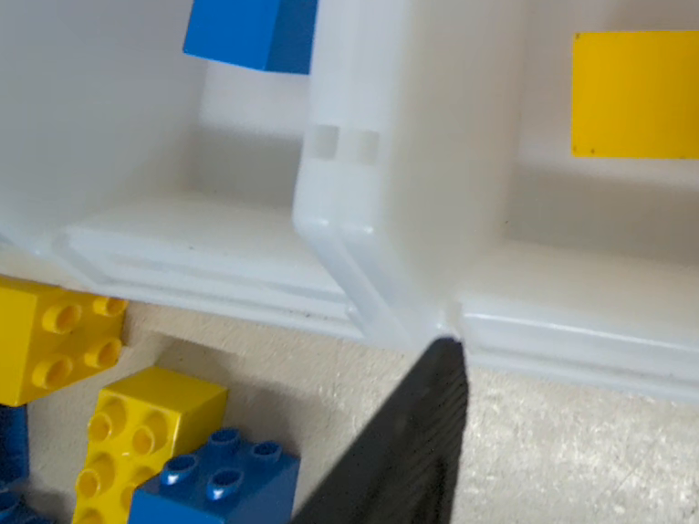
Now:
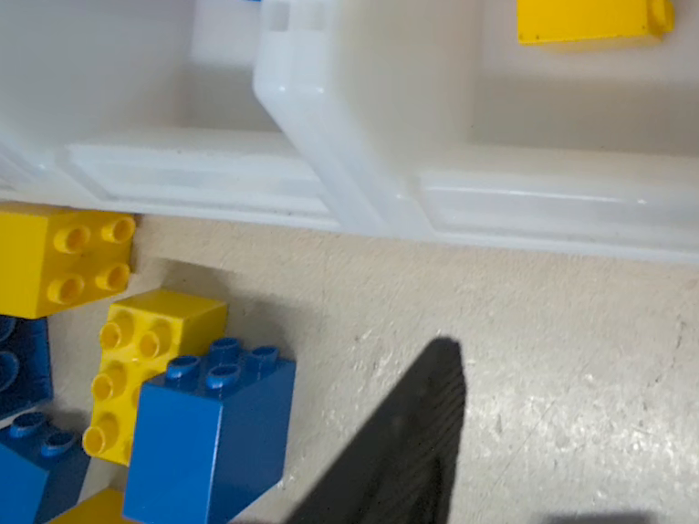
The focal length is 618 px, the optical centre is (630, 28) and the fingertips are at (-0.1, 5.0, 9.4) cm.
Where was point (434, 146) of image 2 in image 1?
[470, 257]
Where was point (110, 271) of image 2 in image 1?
[101, 348]
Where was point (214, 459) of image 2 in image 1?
out of view
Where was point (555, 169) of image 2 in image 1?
[605, 298]
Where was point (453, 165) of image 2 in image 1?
[494, 287]
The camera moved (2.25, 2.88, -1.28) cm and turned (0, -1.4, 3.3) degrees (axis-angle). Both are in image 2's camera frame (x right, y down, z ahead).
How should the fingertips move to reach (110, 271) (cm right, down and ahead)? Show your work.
Match in image 1: (101, 348)
Lens distortion: small
With the camera's turn undone = (101, 348) rotated by (0, 1.4, -3.3) degrees = (145, 371)
Disparity in y = 371 - 271 = 100 px
Pixels from centre = 371 - 28 = 343 px
Depth = (focal length * move down - pixels from centre * move ahead) / disparity = (618 * 2.88 - 343 * (-1.28)) / 100 = (1779.84 - (-439.04)) / 100 = 2218.88 / 100 = 22.2 cm
Right of the camera: about -18.8 cm
Down from the camera: about 8.2 cm
From the fingertips = (right, down, depth) - fingertips = (-18.8, 8.2, 22.2) - (-0.1, 5.0, 9.4) = (-18.7, 3.2, 12.8) cm
Between the fingers? no
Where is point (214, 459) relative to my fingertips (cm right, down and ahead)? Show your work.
Match in image 1: out of view, so can't triangulate
Depth by eye: about 19.0 cm
Right of the camera: about -12.8 cm
Down from the camera: about 12.5 cm
From the fingertips = (right, down, depth) - fingertips = (-12.8, 12.5, 19.0) - (-0.1, 5.0, 9.4) = (-12.7, 7.5, 9.6) cm
Between the fingers? no
